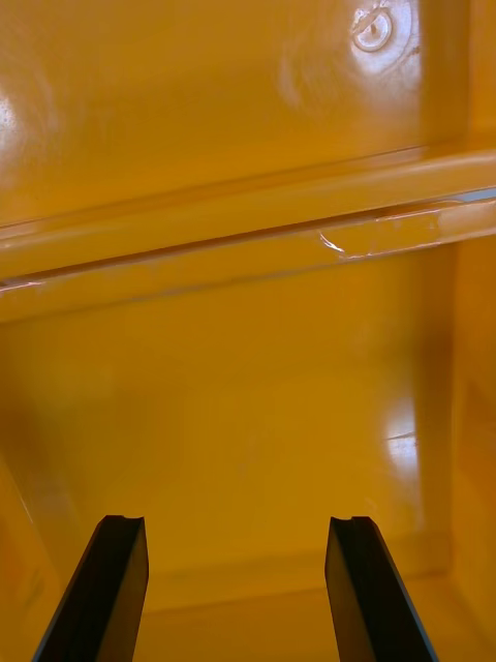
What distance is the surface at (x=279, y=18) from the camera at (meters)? 0.189 meters
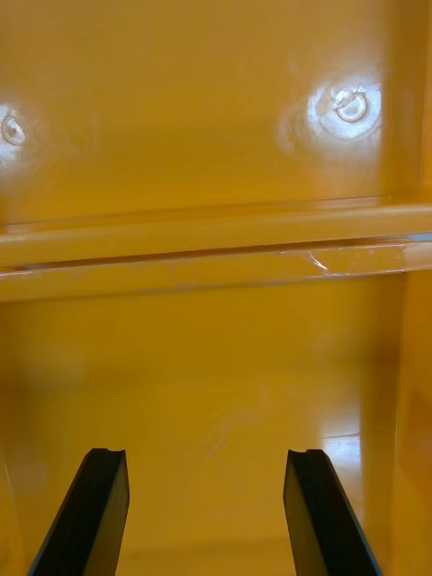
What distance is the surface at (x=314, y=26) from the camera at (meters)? 0.209 meters
